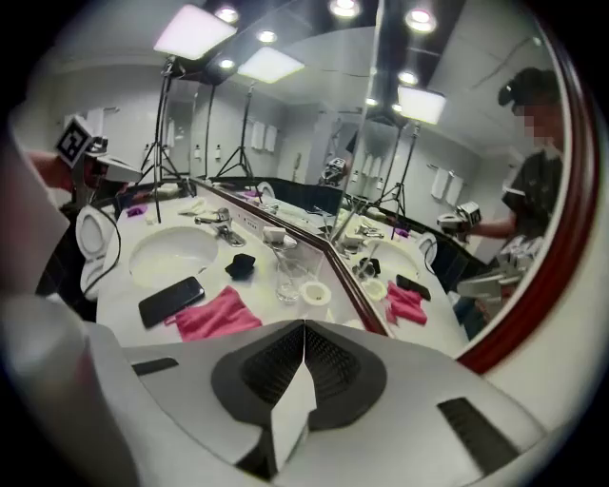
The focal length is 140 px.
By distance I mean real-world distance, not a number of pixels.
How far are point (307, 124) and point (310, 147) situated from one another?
363 mm

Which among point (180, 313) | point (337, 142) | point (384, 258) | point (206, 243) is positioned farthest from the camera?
point (337, 142)

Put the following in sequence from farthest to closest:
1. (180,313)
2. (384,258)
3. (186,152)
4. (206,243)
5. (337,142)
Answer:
1. (337,142)
2. (186,152)
3. (384,258)
4. (206,243)
5. (180,313)

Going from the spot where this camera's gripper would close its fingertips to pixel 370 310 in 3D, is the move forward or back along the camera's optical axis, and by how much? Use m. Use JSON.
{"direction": "forward", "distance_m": 0.119}

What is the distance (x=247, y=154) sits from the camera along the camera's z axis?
1.65 m

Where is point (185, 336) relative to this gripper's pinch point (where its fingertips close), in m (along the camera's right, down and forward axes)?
(-0.236, 0.127, 0.100)

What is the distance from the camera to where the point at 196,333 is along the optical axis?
218mm

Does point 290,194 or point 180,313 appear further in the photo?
point 290,194

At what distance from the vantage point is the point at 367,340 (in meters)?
0.07

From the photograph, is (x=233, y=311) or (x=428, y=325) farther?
(x=428, y=325)

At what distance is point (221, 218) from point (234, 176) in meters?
1.55

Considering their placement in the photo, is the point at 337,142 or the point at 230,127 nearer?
the point at 230,127

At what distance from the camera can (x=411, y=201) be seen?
165.5 centimetres

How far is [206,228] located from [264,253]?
1.088 ft

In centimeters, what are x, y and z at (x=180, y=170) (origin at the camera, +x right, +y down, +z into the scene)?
(-143.0, -86.4, 120.0)

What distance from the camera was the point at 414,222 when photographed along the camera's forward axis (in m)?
1.71

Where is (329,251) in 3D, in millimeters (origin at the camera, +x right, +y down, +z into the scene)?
(66, 14, 391)

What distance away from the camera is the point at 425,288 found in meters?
0.51

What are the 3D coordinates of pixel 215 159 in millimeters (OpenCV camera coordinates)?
(-1070, -1033, 1372)

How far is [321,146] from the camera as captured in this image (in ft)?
6.23

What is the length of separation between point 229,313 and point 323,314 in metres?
0.20

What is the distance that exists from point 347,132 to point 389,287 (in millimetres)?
2451

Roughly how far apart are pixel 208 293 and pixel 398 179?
222.8 cm

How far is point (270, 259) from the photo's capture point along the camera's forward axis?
0.51m

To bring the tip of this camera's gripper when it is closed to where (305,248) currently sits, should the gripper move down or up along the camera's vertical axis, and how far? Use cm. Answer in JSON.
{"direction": "up", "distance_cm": 4.6}

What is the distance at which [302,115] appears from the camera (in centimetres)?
163.0

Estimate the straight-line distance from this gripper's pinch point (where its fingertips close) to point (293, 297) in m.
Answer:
0.27
